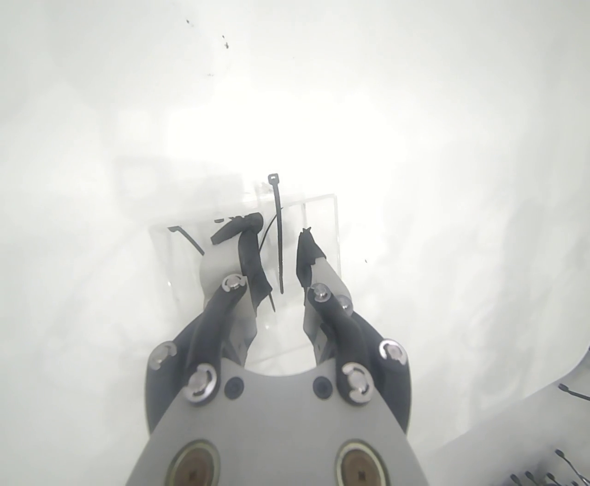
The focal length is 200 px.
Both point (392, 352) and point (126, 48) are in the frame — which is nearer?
point (392, 352)

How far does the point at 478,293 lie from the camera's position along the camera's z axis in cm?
23.4

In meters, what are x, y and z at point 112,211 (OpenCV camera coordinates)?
(-0.102, -0.018, 0.123)

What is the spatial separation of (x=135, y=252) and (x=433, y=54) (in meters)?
0.251

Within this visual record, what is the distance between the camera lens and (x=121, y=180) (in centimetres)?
12.0

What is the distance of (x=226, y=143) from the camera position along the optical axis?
5.12 inches

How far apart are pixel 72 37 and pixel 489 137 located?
0.980 ft

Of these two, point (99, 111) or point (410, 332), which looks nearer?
point (99, 111)

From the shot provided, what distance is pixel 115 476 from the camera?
164 millimetres

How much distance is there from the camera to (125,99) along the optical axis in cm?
11.2

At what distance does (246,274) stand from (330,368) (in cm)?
5.5

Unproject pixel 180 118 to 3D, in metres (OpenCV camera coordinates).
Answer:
(-0.060, -0.072, 0.121)

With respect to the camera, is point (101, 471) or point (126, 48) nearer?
point (126, 48)

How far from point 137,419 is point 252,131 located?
22.8 centimetres

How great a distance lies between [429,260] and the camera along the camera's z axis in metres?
0.201

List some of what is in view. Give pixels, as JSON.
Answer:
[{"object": "clear box", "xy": [325, 216]}, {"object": "black zip tie", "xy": [276, 202]}]

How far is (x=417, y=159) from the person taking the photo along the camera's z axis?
0.556 feet

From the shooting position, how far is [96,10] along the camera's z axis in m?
0.101
